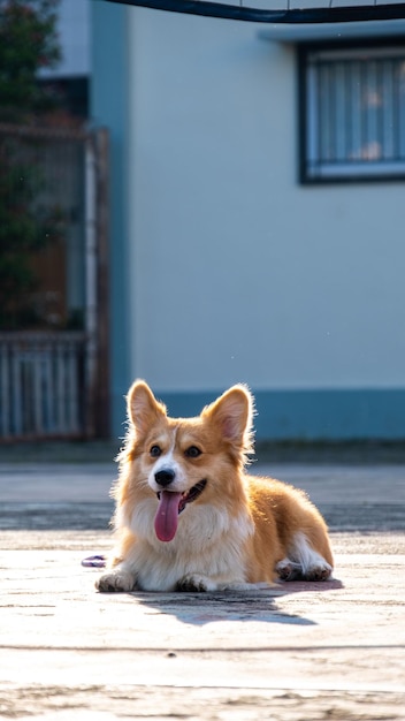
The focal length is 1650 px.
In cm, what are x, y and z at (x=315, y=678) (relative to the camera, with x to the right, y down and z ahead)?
(30, 84, 437)

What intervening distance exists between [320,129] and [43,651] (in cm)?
1246

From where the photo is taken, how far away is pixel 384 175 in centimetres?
1652

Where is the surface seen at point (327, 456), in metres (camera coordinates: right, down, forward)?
(1.12, 0.86, 14.71)

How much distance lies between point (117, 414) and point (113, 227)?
192cm

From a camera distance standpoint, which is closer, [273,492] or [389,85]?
[273,492]

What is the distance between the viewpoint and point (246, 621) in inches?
214

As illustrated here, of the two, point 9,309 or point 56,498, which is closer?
point 56,498

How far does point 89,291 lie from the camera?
16.7 m

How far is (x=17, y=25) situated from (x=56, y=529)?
11328 mm

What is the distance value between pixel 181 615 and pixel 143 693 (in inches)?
56.8

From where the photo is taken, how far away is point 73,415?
16.5 meters

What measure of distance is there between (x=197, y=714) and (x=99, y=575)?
8.74 feet

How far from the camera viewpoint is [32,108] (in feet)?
66.3

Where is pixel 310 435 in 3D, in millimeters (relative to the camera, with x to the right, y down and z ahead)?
(1077, 754, 16469)

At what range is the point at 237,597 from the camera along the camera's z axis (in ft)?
20.1

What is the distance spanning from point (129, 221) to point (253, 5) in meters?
11.2

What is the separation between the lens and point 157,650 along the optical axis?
4848mm

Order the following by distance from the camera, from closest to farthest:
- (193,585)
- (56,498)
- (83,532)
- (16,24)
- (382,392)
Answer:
(193,585) < (83,532) < (56,498) < (382,392) < (16,24)

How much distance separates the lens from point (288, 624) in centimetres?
534

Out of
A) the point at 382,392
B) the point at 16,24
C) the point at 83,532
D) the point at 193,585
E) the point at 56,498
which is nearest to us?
the point at 193,585

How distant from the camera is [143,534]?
21.1ft

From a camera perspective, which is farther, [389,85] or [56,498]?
[389,85]
